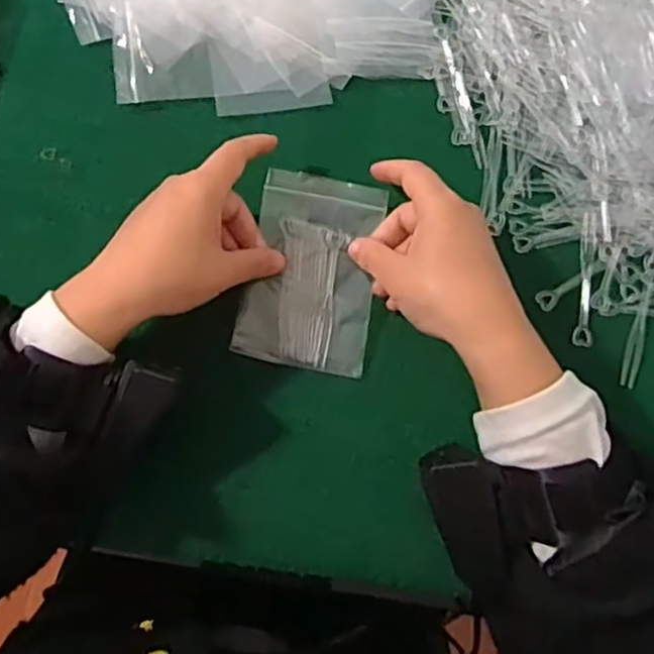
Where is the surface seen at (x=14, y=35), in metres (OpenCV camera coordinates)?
(-0.227, -0.210, 0.450)

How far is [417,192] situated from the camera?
0.393 meters

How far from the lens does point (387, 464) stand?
41.4cm

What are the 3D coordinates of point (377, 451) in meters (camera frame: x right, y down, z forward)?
(0.028, 0.069, 0.415)

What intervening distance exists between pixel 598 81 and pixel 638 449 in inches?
9.64

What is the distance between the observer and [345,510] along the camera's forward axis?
16.11 inches

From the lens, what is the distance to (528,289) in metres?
0.444

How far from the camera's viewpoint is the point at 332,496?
1.346ft

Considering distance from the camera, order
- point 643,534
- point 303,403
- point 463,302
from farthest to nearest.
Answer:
1. point 303,403
2. point 463,302
3. point 643,534

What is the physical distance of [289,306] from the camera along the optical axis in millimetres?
424

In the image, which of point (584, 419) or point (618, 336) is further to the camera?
point (618, 336)

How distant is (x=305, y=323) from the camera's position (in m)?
0.423

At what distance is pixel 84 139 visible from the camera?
439mm

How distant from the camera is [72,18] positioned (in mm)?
449

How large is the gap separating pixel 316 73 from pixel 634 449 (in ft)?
0.993

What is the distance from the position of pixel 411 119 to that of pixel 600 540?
277 millimetres

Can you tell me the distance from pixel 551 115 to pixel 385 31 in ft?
0.430

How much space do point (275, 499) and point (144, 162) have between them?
228 millimetres

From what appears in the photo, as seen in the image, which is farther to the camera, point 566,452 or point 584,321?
point 584,321

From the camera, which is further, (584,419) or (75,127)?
(75,127)

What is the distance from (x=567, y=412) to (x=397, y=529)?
4.68 inches

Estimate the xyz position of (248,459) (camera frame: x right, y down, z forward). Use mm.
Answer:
(-46, 74, 409)

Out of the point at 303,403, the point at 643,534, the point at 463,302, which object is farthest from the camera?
the point at 303,403
